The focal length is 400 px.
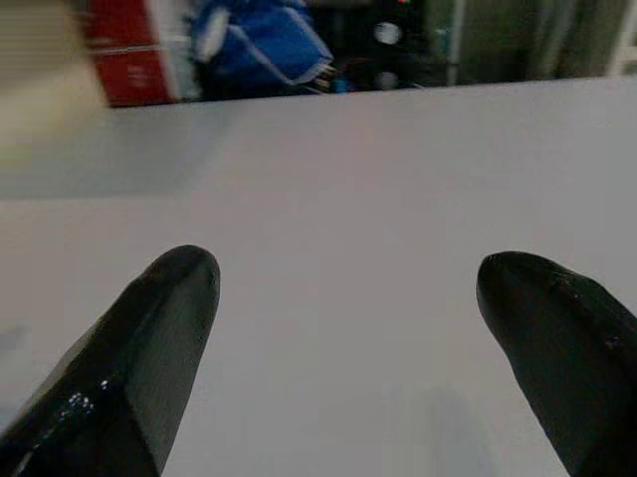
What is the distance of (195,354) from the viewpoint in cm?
8.8

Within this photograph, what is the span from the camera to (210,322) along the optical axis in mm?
101

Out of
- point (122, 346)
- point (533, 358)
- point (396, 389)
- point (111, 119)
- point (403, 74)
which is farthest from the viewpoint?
point (403, 74)

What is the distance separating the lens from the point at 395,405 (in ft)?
0.650

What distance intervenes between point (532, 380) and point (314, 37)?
870 mm

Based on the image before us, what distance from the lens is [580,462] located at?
0.071m

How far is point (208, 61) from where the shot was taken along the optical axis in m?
0.797

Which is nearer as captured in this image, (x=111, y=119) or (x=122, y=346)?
(x=122, y=346)

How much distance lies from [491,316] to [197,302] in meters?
0.070

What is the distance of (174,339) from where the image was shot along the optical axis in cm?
7.5

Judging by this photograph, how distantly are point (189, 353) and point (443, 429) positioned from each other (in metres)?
0.148

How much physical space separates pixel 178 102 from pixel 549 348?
34.46 inches

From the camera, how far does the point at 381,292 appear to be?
0.272 m

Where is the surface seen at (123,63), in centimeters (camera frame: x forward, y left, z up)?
(80.3, 39.0, 34.3)

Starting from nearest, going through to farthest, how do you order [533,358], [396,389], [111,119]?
[533,358] → [396,389] → [111,119]

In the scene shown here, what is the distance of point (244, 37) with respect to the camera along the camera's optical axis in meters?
0.800

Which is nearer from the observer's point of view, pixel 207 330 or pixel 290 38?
pixel 207 330

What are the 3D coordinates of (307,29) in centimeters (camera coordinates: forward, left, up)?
(83.0, 2.4, 42.3)

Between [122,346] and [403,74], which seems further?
[403,74]

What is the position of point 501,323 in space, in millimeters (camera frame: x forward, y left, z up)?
(95, -43, -21)

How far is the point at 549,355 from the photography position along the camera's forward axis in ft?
0.253

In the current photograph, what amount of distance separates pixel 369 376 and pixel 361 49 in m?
0.936

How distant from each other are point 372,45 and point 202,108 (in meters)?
0.459
